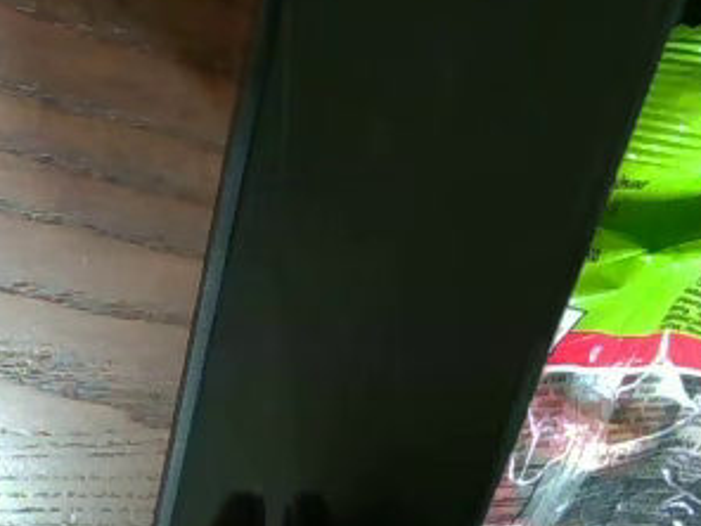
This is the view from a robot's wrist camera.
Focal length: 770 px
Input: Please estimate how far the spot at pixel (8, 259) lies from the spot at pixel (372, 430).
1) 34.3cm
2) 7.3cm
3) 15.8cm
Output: 2)
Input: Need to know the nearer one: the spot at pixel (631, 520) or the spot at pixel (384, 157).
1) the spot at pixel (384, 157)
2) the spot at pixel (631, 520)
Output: 1)
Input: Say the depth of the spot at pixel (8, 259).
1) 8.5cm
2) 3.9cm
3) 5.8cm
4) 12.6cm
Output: 4)
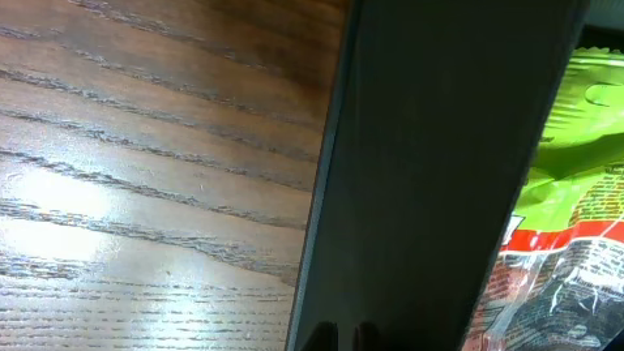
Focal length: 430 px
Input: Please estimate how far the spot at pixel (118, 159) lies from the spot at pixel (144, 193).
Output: 1.2cm
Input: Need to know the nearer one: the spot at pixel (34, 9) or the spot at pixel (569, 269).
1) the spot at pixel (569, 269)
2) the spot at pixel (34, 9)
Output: 2)
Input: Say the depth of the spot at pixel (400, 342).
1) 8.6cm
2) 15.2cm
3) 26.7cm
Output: 1)
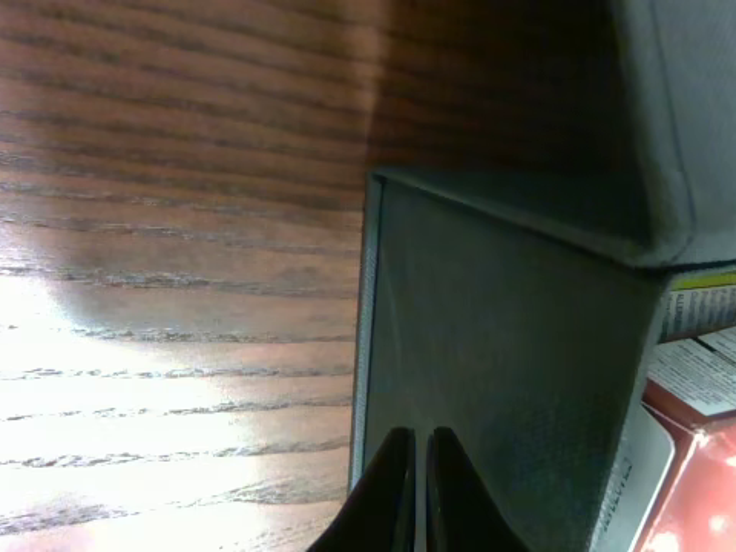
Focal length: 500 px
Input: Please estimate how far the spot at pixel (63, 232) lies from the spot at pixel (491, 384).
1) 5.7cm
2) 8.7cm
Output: 2)
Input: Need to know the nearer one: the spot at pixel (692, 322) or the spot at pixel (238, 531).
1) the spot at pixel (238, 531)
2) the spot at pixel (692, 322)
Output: 2)
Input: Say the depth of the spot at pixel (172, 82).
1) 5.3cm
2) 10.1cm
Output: 2)
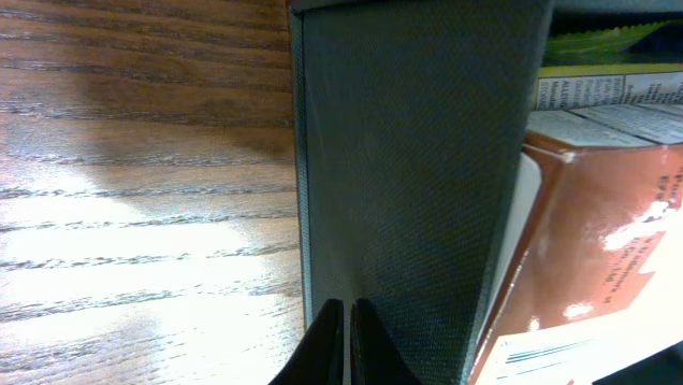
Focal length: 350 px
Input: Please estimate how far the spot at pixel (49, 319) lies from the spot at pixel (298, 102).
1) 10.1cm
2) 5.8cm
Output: 1)
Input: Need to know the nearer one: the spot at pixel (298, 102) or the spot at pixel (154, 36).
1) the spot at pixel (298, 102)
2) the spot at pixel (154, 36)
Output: 2)
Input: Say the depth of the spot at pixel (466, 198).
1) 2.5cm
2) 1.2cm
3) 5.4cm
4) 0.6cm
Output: 3)
